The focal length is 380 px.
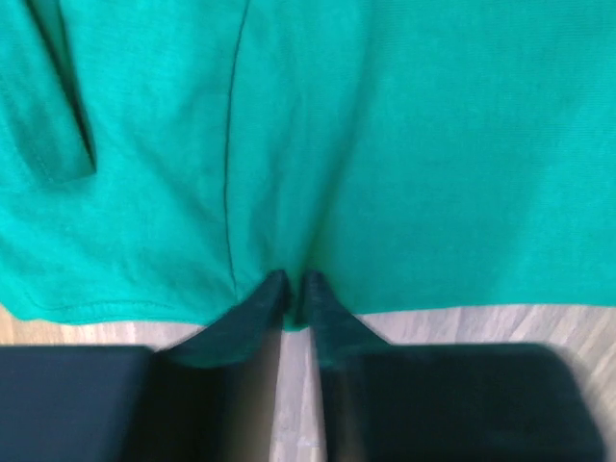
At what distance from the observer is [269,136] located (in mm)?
127

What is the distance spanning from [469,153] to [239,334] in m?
0.088

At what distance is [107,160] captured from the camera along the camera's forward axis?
0.456 ft

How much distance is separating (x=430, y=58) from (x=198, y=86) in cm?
7.3

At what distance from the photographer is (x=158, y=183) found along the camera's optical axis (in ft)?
0.459

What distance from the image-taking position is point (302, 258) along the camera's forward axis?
14.1cm

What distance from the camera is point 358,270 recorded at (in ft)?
0.461

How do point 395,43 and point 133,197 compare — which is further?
point 133,197

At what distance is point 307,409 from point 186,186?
0.400ft

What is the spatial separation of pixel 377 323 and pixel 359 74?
0.312 feet

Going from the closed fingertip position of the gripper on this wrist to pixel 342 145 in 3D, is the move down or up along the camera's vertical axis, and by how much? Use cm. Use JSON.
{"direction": "up", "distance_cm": 4.6}

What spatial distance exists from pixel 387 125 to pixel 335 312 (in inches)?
2.40

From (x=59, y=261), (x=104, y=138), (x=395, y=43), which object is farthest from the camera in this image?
(x=59, y=261)

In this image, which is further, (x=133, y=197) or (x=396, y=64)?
(x=133, y=197)

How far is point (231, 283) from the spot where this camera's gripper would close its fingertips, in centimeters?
2.6

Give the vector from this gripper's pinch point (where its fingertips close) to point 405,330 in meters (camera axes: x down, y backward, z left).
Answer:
(0.022, -0.004, -0.045)

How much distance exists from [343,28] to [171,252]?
10.3cm

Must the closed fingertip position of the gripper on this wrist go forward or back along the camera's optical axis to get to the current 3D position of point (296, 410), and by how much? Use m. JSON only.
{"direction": "forward", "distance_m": 0.037}

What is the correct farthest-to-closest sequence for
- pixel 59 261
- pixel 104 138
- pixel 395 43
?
pixel 59 261, pixel 104 138, pixel 395 43

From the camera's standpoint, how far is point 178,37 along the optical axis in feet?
0.382

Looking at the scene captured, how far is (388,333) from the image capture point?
155mm

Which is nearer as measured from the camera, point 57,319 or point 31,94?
point 31,94

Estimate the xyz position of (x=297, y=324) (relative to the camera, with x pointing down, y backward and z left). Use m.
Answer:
(0.036, -0.154, 0.005)

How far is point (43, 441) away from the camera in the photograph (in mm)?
29

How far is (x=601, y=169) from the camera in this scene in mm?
113

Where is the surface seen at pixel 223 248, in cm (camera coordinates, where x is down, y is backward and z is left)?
(0.5, -14.7, 3.4)

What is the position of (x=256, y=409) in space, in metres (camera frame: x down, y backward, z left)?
(0.036, -0.079, 0.011)
